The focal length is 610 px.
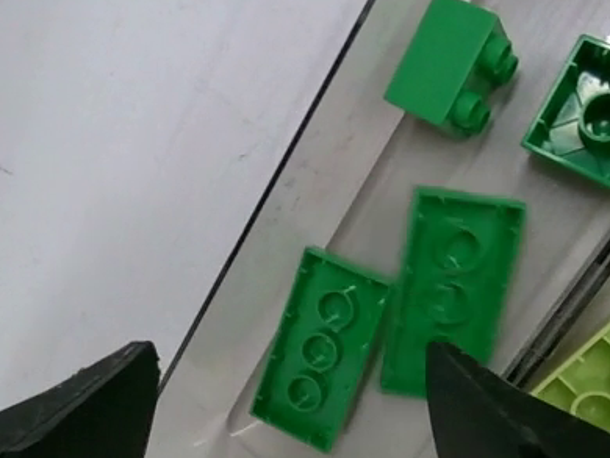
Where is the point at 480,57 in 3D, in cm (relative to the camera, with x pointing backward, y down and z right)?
(-16.5, -4.5, 4.6)

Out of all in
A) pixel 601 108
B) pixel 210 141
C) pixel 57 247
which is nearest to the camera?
pixel 601 108

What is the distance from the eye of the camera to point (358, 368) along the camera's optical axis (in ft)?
0.645

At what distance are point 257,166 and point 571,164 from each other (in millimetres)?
110

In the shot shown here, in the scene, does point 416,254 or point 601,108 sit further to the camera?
point 416,254

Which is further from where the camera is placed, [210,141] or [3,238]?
[3,238]

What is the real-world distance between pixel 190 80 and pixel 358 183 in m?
0.080

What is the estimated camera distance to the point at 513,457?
0.083 meters

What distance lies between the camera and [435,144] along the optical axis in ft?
0.654

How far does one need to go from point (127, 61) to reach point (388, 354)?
15.8cm

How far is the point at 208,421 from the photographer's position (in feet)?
0.769

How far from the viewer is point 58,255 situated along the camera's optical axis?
10.58 inches

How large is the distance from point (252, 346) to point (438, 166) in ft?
0.306

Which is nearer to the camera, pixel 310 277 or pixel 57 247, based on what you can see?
pixel 310 277

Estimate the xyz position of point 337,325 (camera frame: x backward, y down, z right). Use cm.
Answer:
(-20.1, 3.2, 1.1)

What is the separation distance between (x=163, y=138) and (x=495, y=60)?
133mm

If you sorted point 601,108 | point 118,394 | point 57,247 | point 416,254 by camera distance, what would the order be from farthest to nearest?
point 57,247, point 416,254, point 601,108, point 118,394

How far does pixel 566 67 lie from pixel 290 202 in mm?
100

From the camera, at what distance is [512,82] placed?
190mm

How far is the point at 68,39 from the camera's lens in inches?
10.48

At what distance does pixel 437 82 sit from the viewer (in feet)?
0.549

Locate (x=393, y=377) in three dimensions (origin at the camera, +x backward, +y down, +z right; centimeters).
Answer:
(-19.0, 4.7, 2.8)

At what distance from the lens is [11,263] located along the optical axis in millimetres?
281
